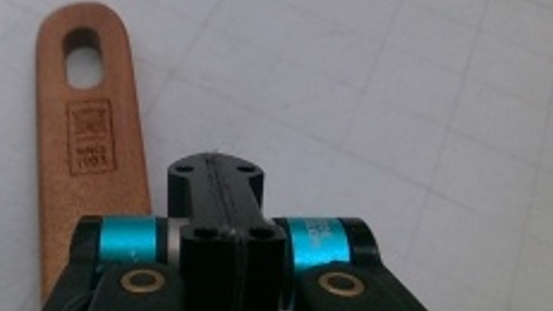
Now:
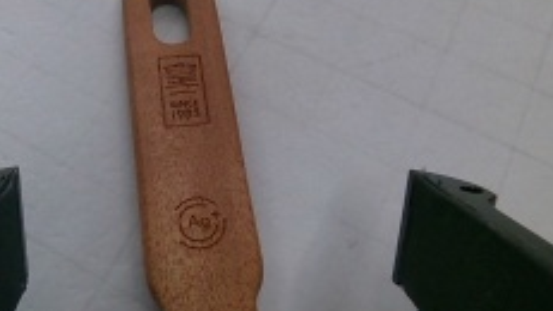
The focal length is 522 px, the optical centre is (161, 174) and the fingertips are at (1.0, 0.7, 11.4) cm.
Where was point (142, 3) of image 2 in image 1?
[54, 47]
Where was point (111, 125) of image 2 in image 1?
[20, 173]
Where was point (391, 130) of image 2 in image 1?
[308, 173]
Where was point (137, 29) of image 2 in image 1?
[48, 74]
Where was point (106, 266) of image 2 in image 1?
out of view
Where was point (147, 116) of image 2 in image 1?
[52, 163]
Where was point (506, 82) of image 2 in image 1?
[422, 122]
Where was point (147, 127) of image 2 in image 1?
[51, 176]
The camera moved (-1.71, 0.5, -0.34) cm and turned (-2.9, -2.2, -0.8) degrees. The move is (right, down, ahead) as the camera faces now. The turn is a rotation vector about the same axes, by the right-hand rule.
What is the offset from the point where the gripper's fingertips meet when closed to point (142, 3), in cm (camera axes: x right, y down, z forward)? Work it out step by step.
In image 1: (54, 47)
Lens distortion: small
Without the rotation = (54, 47) rotated by (2.9, 2.2, 0.8) degrees = (75, 18)
Shift in x = 75 - 142 = -67 px
Pixels from centre = 75 - 161 = -86 px
Depth = (focal length * move right - pixels from centre * move ahead) / shift = (522 * (-1.71) - (-86) * (-0.34)) / (-67) = (-892.62 - 29.24) / (-67) = -921.86 / (-67) = 13.8 cm
Right of the camera = (x - centre x) * depth / focal length = (142 - 161) * 13.8 / 522 = -0.5 cm
Down from the camera = (y - centre y) * depth / focal length = (3 - 174) * 13.8 / 522 = -4.5 cm
From the fingertips = (right, down, depth) - fingertips = (-0.5, -4.5, 13.8) - (1.0, 0.7, 11.4) = (-1.5, -5.2, 2.4) cm
Between the fingers? no
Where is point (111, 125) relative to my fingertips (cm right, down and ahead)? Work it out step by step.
In image 1: (20, 173)
Lens distortion: small
Without the rotation = (20, 173) rotated by (2.9, 2.2, 0.8) degrees = (41, 145)
Shift in x = 41 - 111 = -70 px
Pixels from centre = 41 - 161 = -120 px
Depth = (focal length * move right - pixels from centre * move ahead) / shift = (522 * (-1.71) - (-120) * (-0.34)) / (-70) = (-892.62 - 40.8) / (-70) = -933.42 / (-70) = 13.3 cm
Right of the camera = (x - centre x) * depth / focal length = (111 - 161) * 13.3 / 522 = -1.3 cm
Down from the camera = (y - centre y) * depth / focal length = (125 - 174) * 13.3 / 522 = -1.2 cm
From the fingertips = (right, down, depth) - fingertips = (-1.3, -1.2, 13.3) - (1.0, 0.7, 11.4) = (-2.3, -1.9, 1.9) cm
Between the fingers? no
